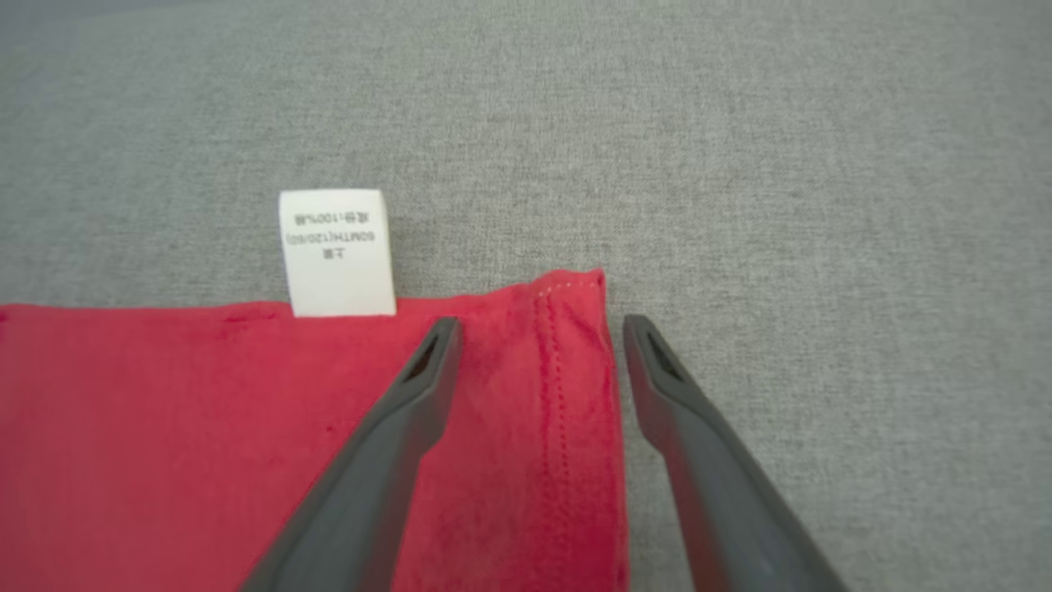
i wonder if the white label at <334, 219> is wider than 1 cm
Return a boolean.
true
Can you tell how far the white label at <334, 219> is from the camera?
97 mm
